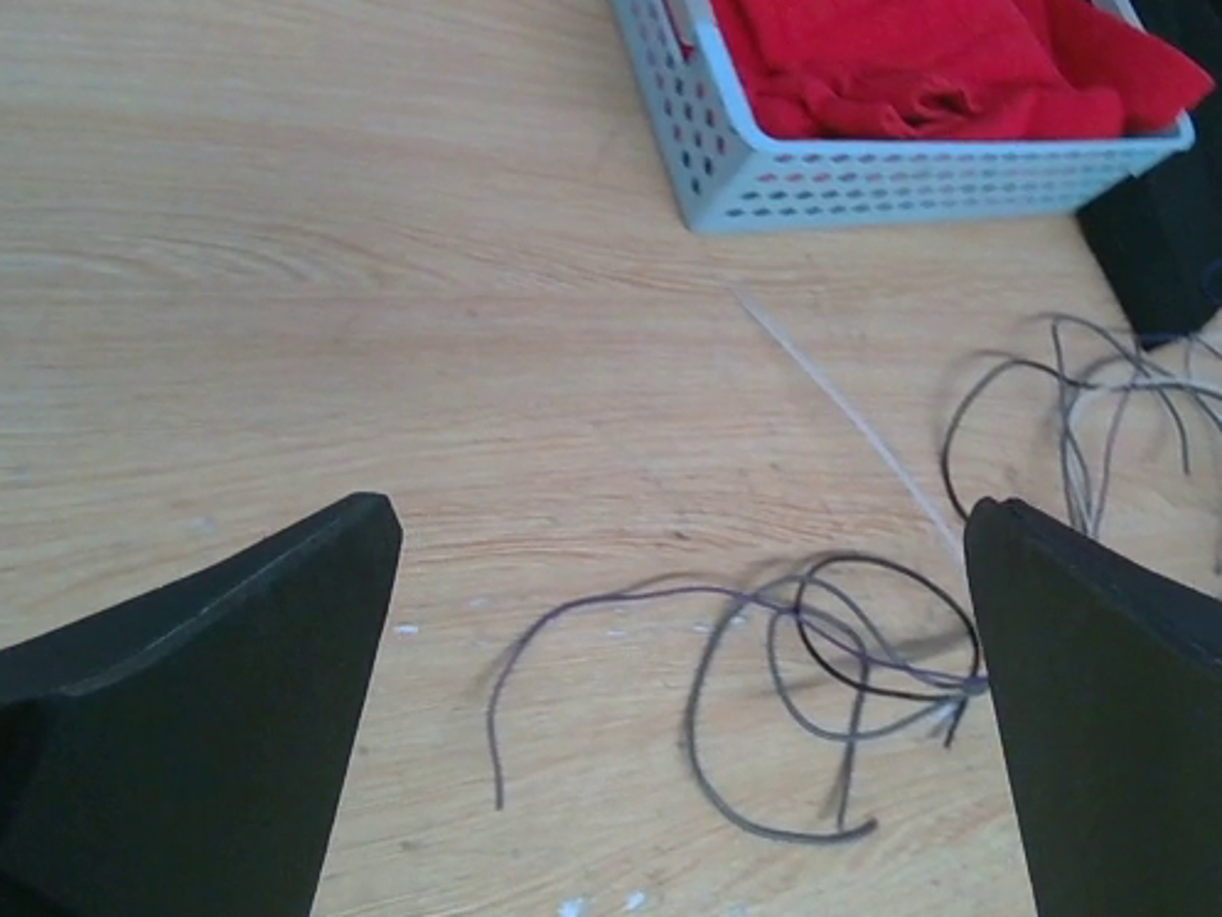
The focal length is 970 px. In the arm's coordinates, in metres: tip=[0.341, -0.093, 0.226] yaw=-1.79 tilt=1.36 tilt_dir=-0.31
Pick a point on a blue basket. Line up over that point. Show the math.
Blue basket: pixel (741, 178)
Going straight down, the gripper lands at: (420, 732)
Gap right in the image ≈ 0.100 m
Gap up in the image ≈ 0.225 m
Image right, in the arm's axes = (cos(yaw), sin(yaw)) = (cos(-1.79), sin(-1.79)) = (-0.217, -0.976)
Image up, in the arm's axes = (-sin(yaw), cos(yaw)) = (0.976, -0.217)
Move = gap right * image right + gap up * image up = 0.100 * (-0.217, -0.976) + 0.225 * (0.976, -0.217) = (0.198, -0.146) m
Goal = tip + move = (0.341, -0.093) + (0.198, -0.146) = (0.539, -0.239) m
Length of the move = sqrt(0.198^2 + (-0.146)^2) = 0.246 m
Lined up before moving (within 0.02 m)? 0.246 >= 0.02, so no
